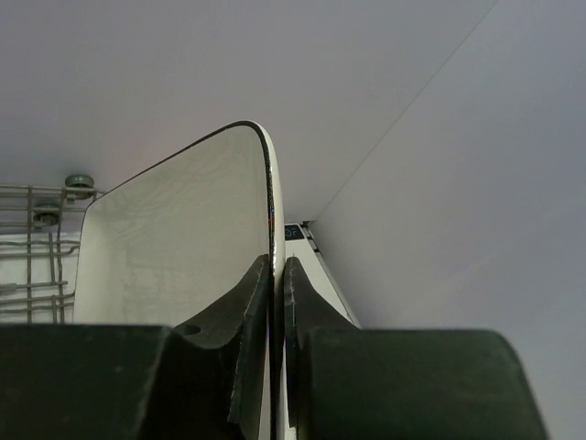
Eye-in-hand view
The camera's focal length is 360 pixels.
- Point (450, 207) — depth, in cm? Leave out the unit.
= 50.6
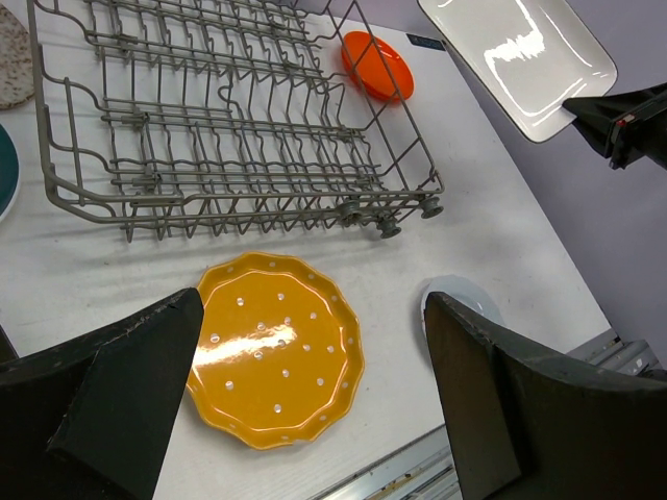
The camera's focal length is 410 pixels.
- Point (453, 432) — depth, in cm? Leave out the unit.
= 11.6
